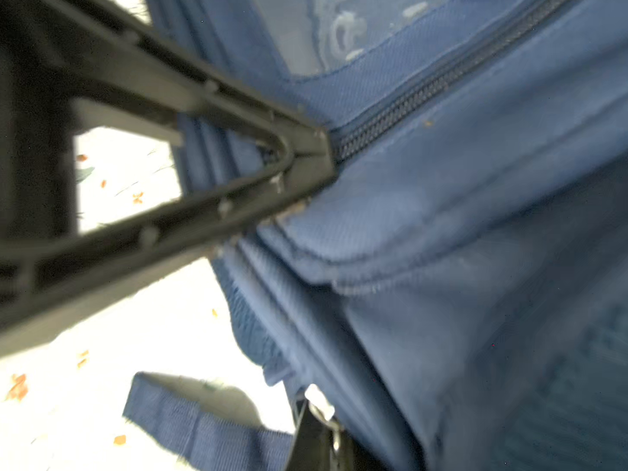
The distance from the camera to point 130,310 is 20.4 centimeters.
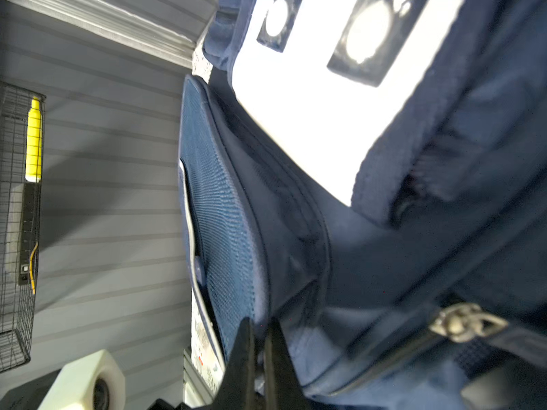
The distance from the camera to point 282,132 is 11.4 centimeters.
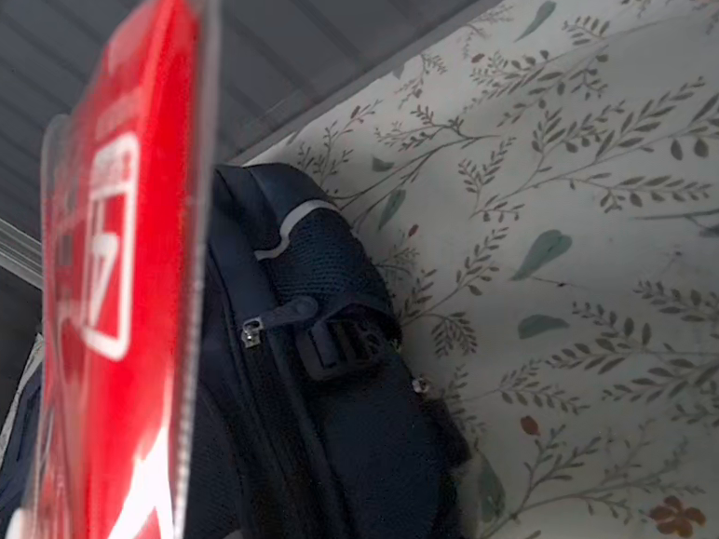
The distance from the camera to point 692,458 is 29.1 centimeters.
